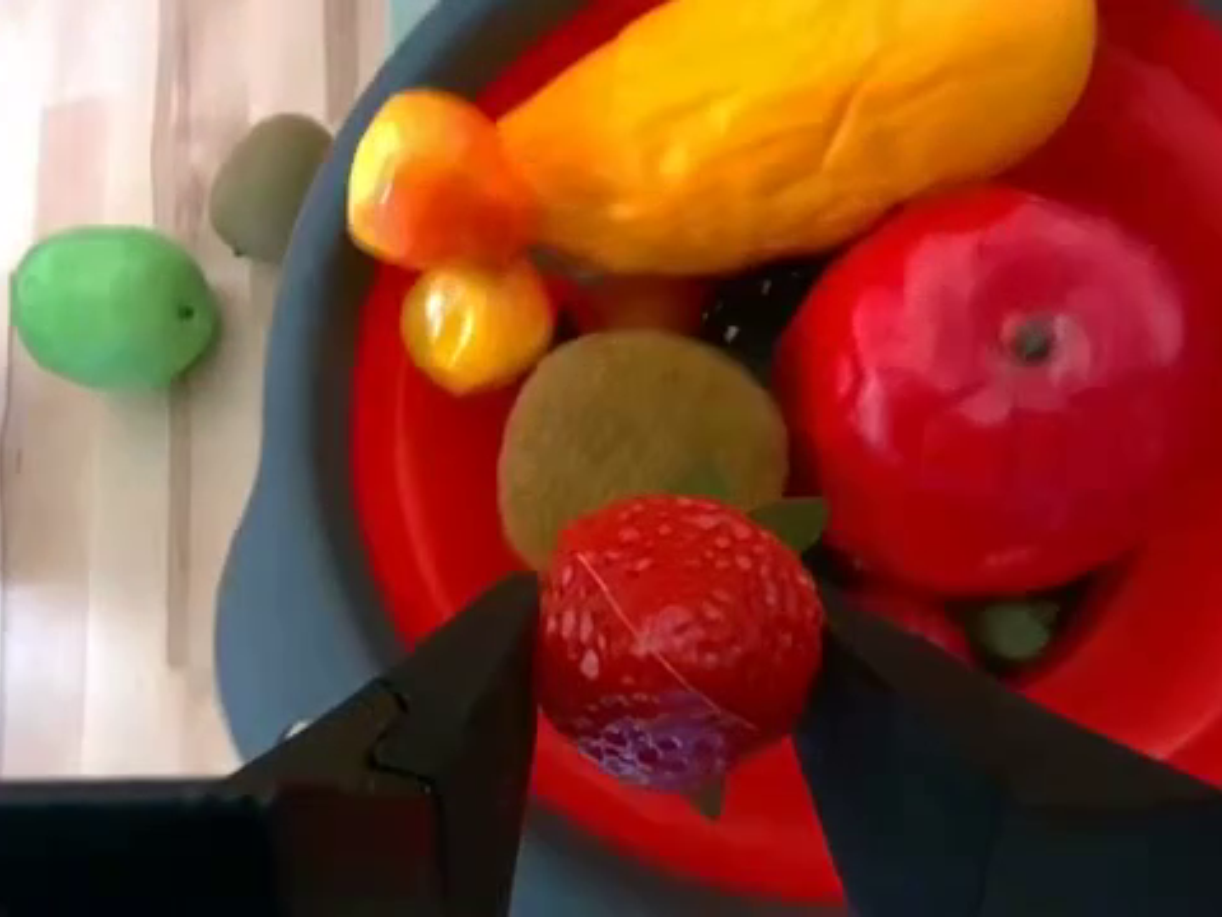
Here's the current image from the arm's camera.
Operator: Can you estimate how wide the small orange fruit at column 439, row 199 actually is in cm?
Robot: 3 centimeters
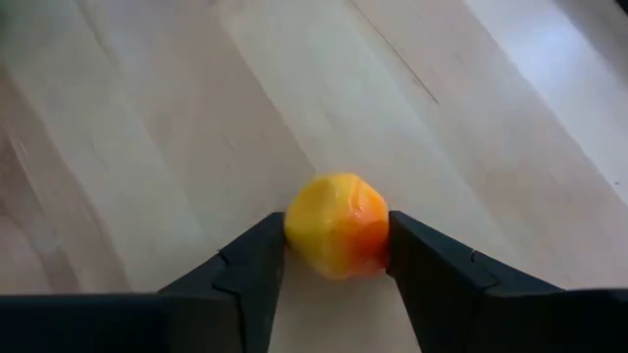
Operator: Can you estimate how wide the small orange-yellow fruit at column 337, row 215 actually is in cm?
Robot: 3 centimeters
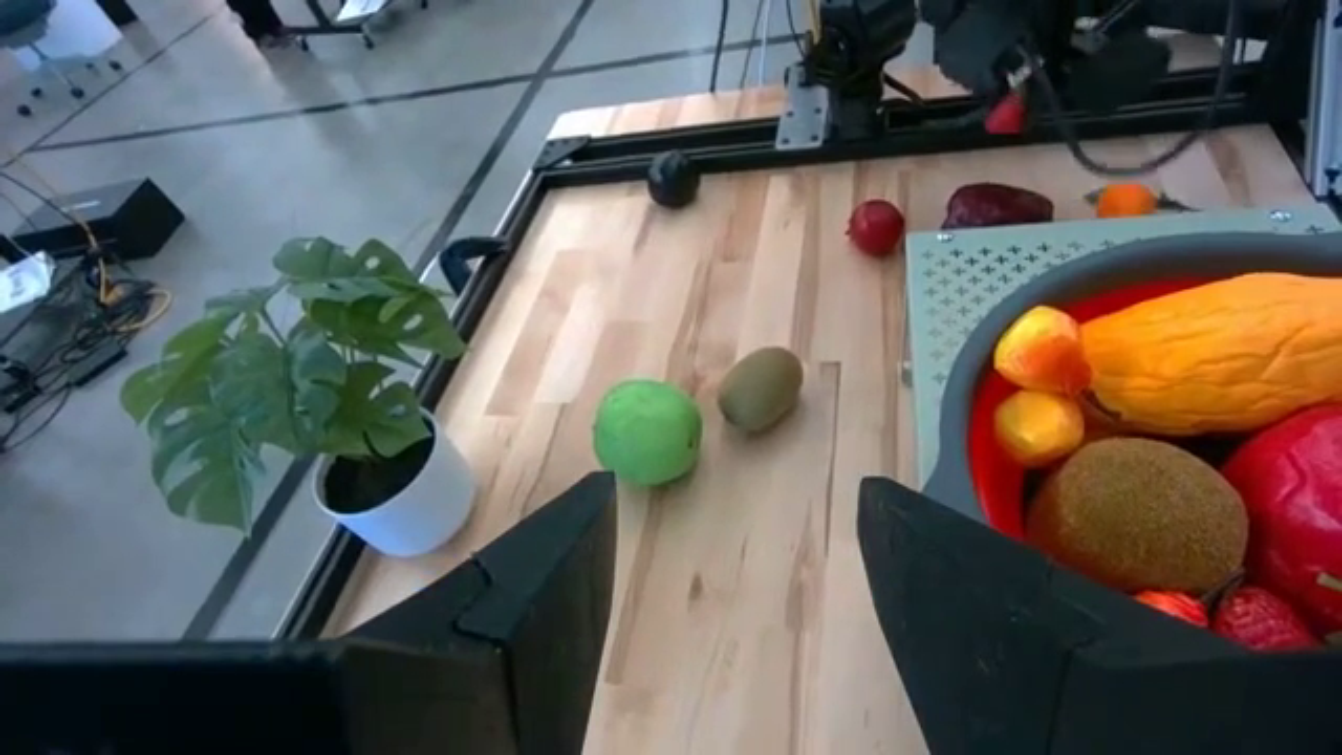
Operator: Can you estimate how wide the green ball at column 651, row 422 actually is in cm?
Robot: 8 centimeters
